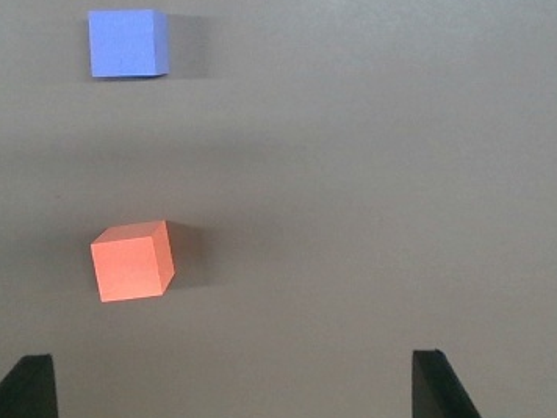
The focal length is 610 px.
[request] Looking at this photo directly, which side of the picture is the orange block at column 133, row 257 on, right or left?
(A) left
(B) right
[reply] A
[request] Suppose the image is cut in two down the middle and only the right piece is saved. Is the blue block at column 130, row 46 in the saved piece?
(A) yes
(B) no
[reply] B
